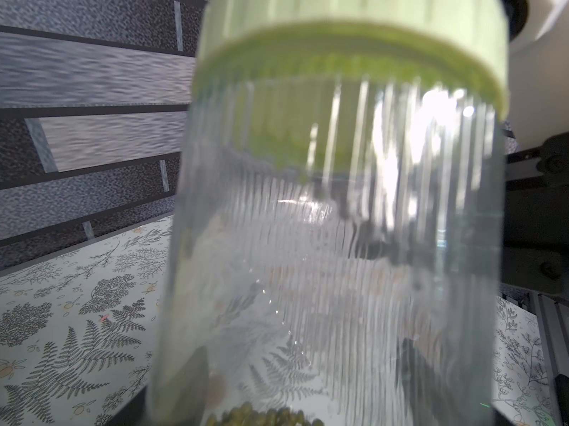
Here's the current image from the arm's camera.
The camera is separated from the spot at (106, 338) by 33.0 centimetres.
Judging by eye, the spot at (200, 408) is 6.7 centimetres from the camera.
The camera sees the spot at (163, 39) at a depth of 45.4 centimetres.
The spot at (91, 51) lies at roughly 39.3 centimetres from the camera.
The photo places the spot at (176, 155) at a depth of 56.3 centimetres.
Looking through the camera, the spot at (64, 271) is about 40.6 centimetres away.
